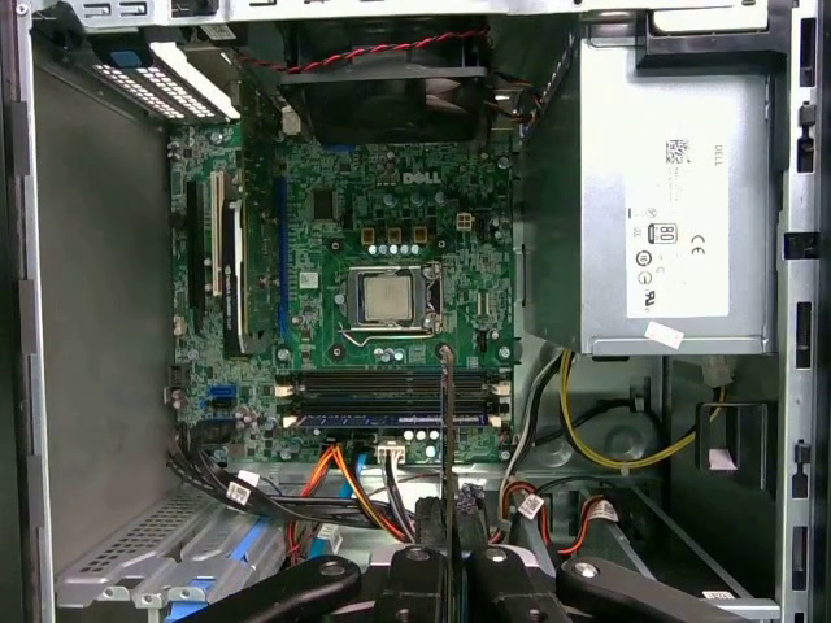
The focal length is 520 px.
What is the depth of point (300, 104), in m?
0.24
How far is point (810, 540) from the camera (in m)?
0.21
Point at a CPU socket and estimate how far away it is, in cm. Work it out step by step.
Location: (391, 299)
Endpoints: (348, 297), (442, 297)
Span in pixels = 442 - 348 = 94 px
Physical span ≈ 6.5 cm
Depth = focal length · physical span / span in pixels = 520 · 6.5 / 94 = 36.0 cm
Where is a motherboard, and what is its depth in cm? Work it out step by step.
Location: (330, 265)
Endpoints: (175, 275), (513, 280)
Span in pixels = √((513 - 175)² + (280 - 275)²) = 338 px
Physical span ≈ 24.2 cm
Depth = focal length · physical span / span in pixels = 520 · 24.2 / 338 = 37.2 cm
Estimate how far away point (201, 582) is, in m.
0.24
